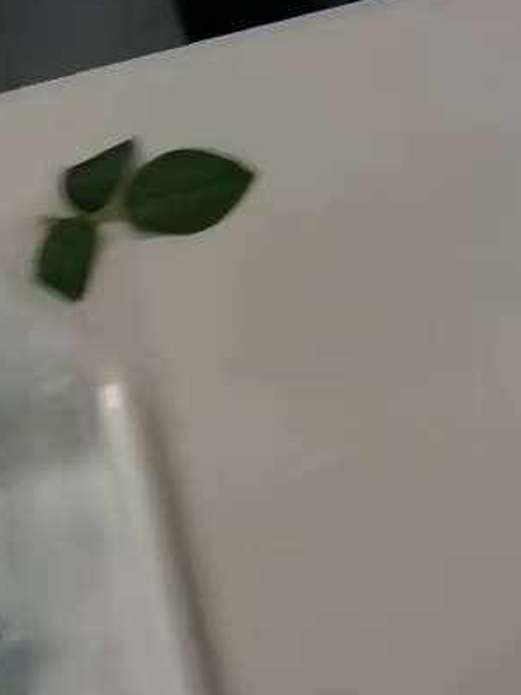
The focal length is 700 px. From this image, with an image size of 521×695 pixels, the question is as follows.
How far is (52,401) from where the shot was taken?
0.331 metres

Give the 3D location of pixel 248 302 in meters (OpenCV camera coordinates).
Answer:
(-0.006, -0.023, 0.366)

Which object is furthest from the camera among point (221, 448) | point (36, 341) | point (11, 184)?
point (11, 184)

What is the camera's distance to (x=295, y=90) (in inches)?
16.05

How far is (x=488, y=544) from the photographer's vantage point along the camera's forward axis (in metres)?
0.323

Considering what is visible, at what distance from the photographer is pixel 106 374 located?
31.3 centimetres

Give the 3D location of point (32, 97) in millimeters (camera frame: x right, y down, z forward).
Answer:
(-130, -141, 409)

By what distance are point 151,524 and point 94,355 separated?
0.079 m

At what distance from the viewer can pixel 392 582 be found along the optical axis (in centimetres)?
31.8

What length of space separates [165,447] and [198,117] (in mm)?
189

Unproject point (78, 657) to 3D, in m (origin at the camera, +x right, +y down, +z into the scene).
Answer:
(-0.083, 0.141, 0.302)

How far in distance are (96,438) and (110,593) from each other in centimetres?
7.4

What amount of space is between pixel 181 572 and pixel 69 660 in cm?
6.3

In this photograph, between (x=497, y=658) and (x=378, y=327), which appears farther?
(x=378, y=327)

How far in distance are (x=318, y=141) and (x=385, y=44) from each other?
7.6 centimetres

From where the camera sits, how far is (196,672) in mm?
305

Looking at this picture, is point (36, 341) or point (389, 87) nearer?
point (36, 341)

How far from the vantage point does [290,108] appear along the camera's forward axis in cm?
40.4

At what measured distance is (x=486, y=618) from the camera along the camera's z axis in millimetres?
311

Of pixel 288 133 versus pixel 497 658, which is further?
pixel 288 133

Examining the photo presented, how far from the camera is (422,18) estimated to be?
42.3 centimetres

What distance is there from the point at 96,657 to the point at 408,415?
188mm

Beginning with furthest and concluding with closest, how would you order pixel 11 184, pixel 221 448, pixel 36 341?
pixel 11 184, pixel 221 448, pixel 36 341
